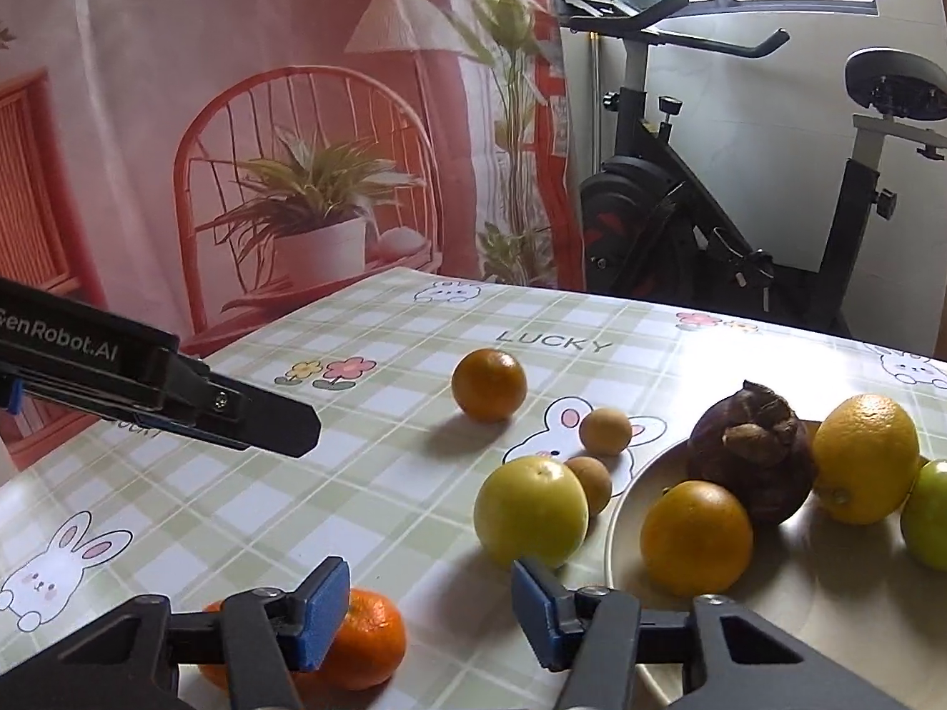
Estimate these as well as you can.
Is the lemon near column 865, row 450 lost if only the left half of the frame is kept?
a. yes
b. no
a
Rotate this image 180 degrees: would the small orange fruit near column 488, row 382 then appear lower than the yellow-green fruit near column 532, row 511?
a. yes
b. no
a
Making a collage where they overlap and the real depth order is kept, which of the yellow-green fruit near column 532, row 511 or the small orange fruit near column 488, row 382 goes behind?
a. the small orange fruit
b. the yellow-green fruit
a
Measuring in pixels up from the bottom edge of the photo, is the yellow-green fruit near column 532, row 511 at a greater height than the small orange fruit near column 488, row 382?
a. no
b. yes
a
Pushing the lemon from its left side in the image, would it travel toward the middle or the edge of the photo?
a. the middle
b. the edge
b
With depth measured from the camera, does `depth(the lemon) < depth(the small orange fruit near column 488, row 382)` hold?
a. yes
b. no
a
